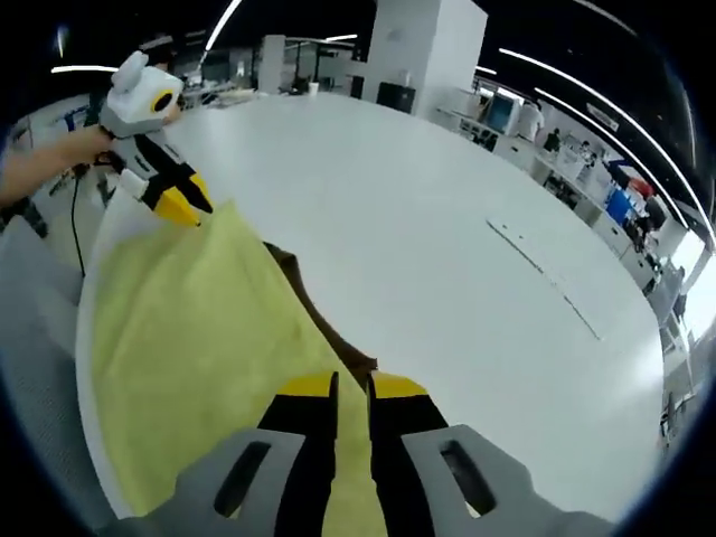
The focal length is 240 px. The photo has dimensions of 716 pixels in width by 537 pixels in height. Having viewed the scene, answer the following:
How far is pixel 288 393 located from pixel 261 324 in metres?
0.098

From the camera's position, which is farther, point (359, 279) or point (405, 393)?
point (359, 279)

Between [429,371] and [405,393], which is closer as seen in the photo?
[405,393]

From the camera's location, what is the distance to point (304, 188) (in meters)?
0.322

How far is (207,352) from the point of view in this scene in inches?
5.56

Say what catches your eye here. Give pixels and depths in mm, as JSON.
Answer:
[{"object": "table", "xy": [425, 224], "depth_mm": 299}, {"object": "garment", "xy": [190, 324], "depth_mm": 152}]

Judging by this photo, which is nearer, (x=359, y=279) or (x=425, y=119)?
(x=359, y=279)

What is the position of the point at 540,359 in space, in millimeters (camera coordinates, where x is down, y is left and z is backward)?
(94, -194, -176)

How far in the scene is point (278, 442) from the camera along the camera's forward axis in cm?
5.3

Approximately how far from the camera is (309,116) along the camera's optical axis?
67.4 cm

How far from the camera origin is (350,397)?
0.459 ft

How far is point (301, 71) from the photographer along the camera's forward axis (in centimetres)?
455.4

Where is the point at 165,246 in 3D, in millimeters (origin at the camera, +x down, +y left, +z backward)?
(-25, 210, -202)

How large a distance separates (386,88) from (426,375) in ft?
9.165

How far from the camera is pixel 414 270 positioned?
23.8 centimetres

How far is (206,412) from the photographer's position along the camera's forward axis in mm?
112

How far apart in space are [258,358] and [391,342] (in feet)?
0.331

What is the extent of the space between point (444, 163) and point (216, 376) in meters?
0.582
